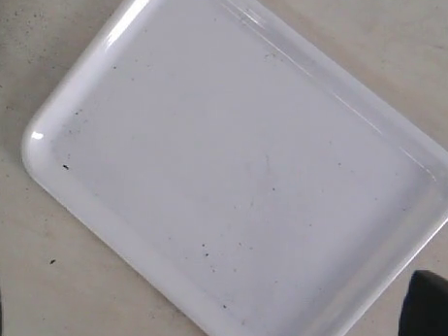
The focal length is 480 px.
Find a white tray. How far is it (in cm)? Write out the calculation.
Location: (255, 183)
Opposite edges: (87, 48), (382, 289)
Span in the image = √((382 - 87)² + (289 - 48)²) = 381 px
True span ≈ 25.7 cm
Distance from the camera = focal length · true span / span in the image = 480 · 25.7 / 381 = 32.4 cm
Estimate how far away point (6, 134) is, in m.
0.355
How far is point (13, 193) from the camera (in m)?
0.355
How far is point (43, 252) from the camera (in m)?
0.352
